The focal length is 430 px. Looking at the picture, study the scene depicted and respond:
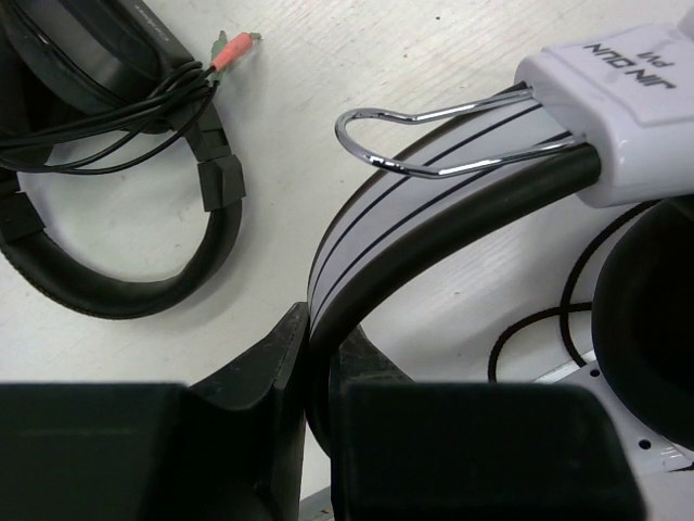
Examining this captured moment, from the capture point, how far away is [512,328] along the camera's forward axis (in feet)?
0.815

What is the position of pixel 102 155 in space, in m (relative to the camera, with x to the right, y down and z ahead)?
(-0.131, -0.060, 0.234)

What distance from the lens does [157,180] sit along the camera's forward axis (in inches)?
10.46

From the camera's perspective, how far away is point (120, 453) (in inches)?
1.25

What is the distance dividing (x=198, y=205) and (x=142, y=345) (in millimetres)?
107

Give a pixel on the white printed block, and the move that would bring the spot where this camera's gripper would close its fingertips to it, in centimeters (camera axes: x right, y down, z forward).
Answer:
(629, 110), offset (5.1, -4.1, -8.3)

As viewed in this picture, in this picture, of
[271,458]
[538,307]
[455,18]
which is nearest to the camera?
[271,458]

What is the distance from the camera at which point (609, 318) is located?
0.540 ft

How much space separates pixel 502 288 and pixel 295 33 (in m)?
0.186

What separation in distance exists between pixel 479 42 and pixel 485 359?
0.584 feet

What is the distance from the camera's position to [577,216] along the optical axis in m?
0.232

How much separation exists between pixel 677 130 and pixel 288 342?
85mm

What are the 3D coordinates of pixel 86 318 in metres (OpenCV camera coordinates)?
(-0.175, 0.037, 0.293)

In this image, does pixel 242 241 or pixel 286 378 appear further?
pixel 242 241

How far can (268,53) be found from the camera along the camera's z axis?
0.791 ft

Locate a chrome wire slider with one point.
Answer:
(438, 173)

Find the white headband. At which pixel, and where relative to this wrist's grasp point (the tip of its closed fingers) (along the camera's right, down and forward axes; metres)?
[434, 206], offset (0.023, -0.028, -0.068)

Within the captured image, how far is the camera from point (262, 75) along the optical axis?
0.800 feet

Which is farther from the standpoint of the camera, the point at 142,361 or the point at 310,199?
the point at 142,361

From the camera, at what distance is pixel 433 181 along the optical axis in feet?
0.285
